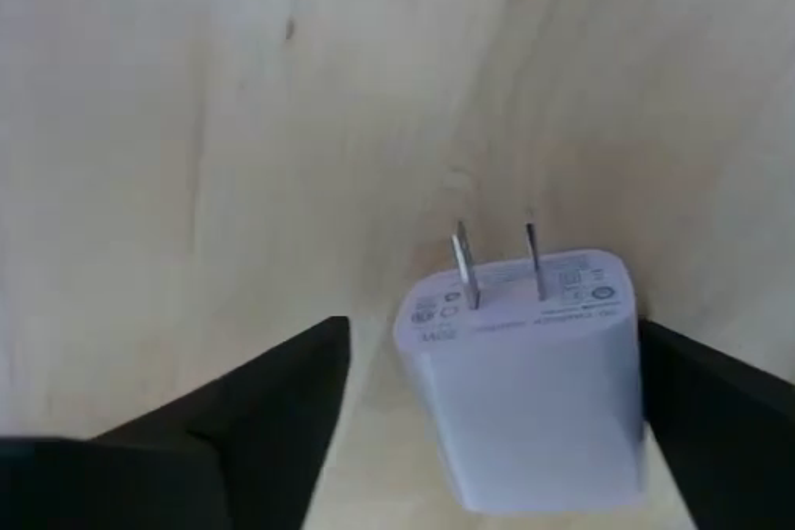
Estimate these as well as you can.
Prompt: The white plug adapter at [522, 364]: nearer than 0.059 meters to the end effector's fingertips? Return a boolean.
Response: True

